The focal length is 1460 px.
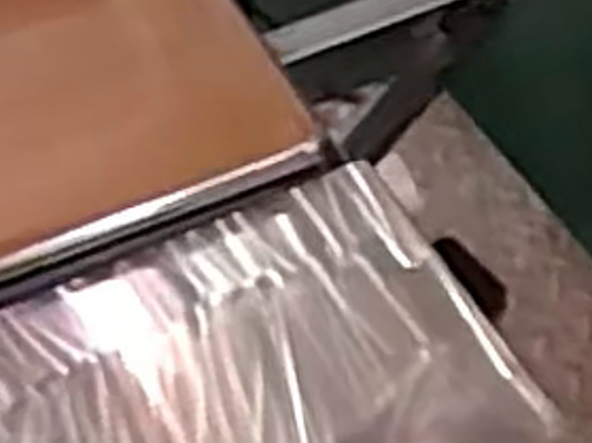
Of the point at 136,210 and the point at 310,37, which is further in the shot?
the point at 310,37

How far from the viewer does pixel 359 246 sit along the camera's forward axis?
2.351 feet

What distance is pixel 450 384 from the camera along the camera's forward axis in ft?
2.18

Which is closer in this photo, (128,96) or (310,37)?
(128,96)

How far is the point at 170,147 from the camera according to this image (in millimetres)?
731

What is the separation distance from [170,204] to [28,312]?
0.09m

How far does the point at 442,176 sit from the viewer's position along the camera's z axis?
1.20 meters

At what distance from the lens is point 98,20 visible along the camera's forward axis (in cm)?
78.2

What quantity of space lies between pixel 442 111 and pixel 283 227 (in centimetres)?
55.5

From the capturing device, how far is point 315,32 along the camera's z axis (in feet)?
3.08

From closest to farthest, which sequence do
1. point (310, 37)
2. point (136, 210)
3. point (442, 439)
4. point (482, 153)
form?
point (442, 439), point (136, 210), point (310, 37), point (482, 153)

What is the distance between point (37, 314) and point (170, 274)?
0.07 meters

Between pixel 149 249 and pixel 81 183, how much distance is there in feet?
0.16

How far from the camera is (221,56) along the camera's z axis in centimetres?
76.9

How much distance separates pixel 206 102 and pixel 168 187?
5.8 cm

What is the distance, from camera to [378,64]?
0.97 m

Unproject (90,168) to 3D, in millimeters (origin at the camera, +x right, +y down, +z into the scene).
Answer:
(-101, -26, 723)

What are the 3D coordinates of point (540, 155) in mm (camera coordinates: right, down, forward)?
(305, -82, 1820)

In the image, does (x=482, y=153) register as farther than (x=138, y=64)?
Yes

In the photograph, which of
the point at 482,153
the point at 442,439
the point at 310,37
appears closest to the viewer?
the point at 442,439

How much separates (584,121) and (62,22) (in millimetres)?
1163

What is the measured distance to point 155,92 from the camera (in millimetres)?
757

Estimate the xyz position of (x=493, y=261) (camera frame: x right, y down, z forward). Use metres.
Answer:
(0.156, 0.032, 1.150)
